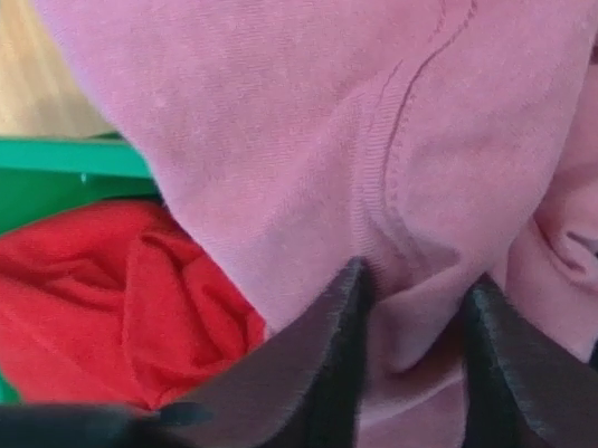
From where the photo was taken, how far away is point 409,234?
5.03 inches

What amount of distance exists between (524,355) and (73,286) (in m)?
0.237

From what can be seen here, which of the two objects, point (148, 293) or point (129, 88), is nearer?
point (129, 88)

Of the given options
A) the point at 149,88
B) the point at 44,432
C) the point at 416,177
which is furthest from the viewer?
the point at 149,88

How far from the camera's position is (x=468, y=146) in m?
0.127

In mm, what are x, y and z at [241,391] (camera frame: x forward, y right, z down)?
(87, -6, 19)

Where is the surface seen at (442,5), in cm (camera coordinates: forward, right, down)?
(13.3, 2.7, -4.1)

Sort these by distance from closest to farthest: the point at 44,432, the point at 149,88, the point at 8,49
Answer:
1. the point at 44,432
2. the point at 149,88
3. the point at 8,49

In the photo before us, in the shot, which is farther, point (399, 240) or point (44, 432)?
point (399, 240)

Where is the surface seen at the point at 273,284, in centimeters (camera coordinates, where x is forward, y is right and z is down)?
(14.7, -0.4, 1.2)

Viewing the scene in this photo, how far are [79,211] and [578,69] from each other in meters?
0.233

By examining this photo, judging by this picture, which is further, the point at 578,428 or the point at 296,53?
the point at 296,53

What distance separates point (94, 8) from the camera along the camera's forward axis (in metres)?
0.157

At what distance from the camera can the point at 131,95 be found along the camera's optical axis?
0.154 meters

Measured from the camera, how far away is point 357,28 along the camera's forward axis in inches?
5.43

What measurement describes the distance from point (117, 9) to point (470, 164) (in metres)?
0.080

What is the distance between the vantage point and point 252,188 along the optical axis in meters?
0.147

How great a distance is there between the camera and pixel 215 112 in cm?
14.8

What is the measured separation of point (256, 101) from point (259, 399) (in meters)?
0.075

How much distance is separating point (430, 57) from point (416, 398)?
0.214 feet

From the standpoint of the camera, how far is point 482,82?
0.126 m

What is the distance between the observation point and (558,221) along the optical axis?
144 mm

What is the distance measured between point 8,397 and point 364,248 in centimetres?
27.1
